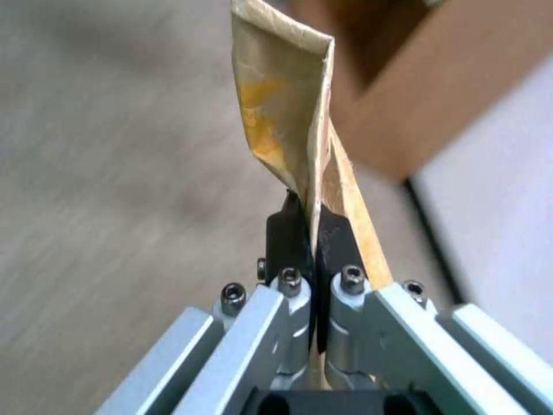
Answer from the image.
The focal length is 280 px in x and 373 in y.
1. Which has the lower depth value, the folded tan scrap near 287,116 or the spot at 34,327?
the folded tan scrap near 287,116
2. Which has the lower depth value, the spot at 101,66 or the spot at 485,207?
the spot at 101,66
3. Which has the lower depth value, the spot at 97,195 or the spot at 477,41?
the spot at 97,195
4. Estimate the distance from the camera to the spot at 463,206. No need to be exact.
26 inches
